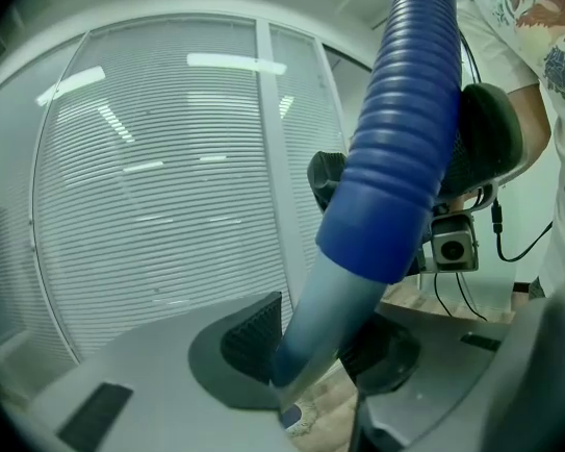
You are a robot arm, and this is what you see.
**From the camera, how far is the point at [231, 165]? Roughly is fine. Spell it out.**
sixty-five centimetres

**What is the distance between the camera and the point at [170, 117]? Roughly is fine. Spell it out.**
fifty-four centimetres

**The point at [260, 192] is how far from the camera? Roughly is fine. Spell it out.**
seventy centimetres

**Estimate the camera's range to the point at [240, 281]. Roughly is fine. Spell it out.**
sixty-seven centimetres

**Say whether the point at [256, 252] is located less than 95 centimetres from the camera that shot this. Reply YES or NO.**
YES

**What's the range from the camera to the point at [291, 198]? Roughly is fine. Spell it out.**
seventy-five centimetres

